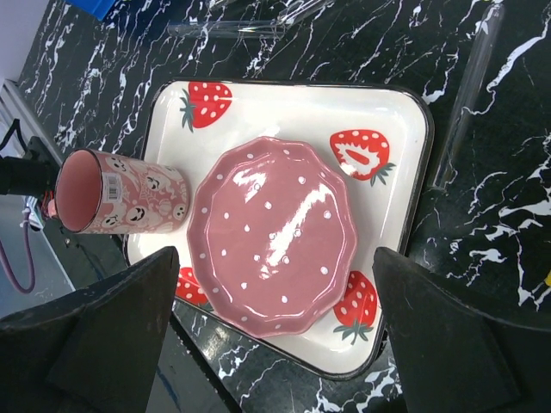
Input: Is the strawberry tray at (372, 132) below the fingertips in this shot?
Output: no
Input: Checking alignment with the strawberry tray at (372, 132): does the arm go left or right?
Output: right
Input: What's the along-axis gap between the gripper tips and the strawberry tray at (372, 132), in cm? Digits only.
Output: 16.9
